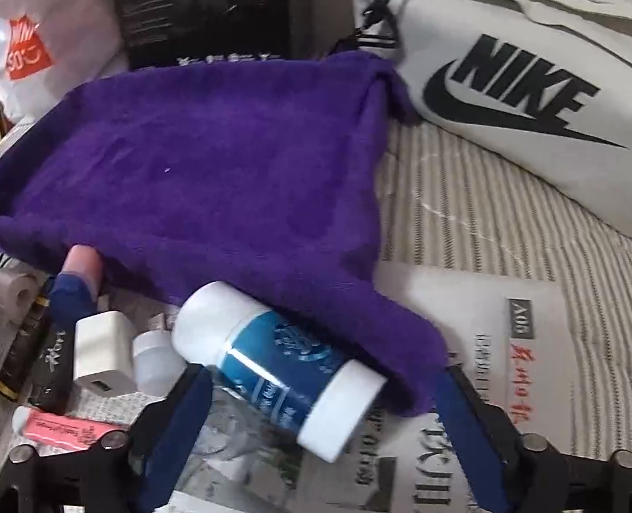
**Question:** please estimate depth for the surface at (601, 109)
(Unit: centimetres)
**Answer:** 14.4 cm

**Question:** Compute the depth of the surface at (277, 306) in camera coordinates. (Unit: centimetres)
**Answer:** 13.3 cm

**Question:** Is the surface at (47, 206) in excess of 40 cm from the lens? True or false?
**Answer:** false

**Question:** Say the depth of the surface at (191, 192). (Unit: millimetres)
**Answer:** 206 mm

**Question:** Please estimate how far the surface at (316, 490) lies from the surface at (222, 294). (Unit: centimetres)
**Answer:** 8.1 cm

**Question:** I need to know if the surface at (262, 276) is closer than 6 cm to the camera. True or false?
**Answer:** false

